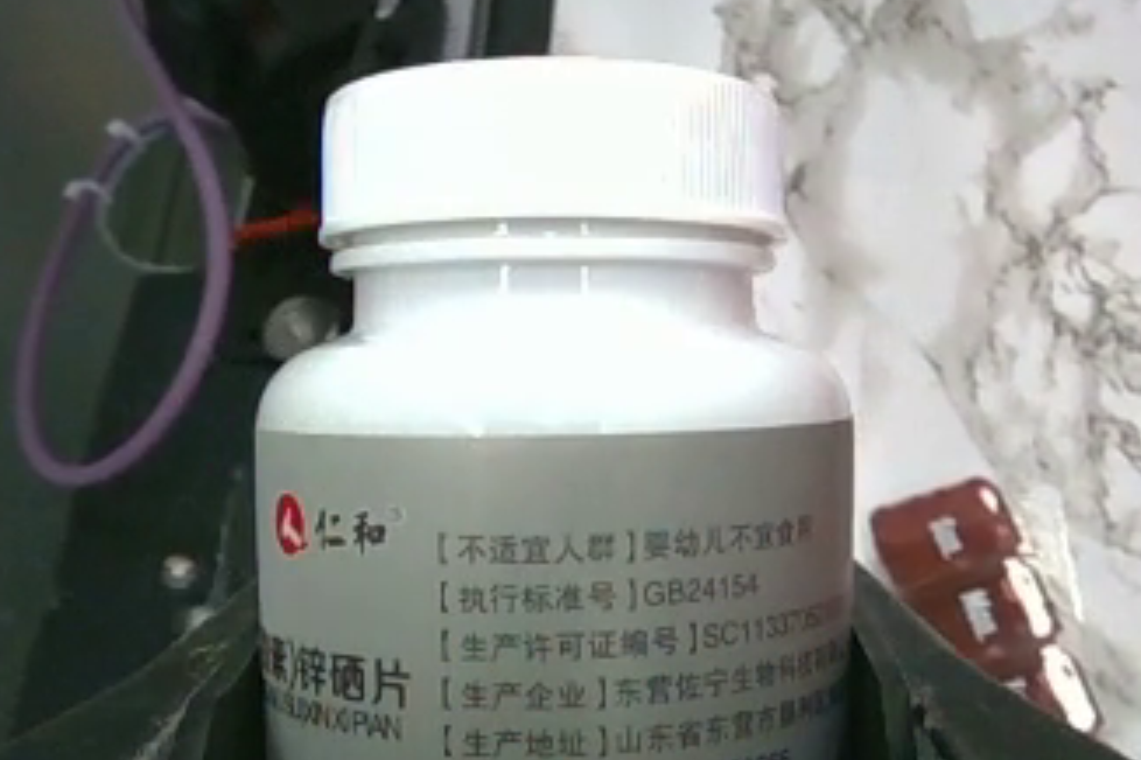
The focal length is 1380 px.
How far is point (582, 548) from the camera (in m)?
0.095
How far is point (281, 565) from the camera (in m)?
0.105
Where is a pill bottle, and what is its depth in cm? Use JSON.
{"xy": [554, 492], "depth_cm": 9.5}
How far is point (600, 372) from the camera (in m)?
0.096
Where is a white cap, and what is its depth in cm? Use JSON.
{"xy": [523, 134], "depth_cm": 10.0}
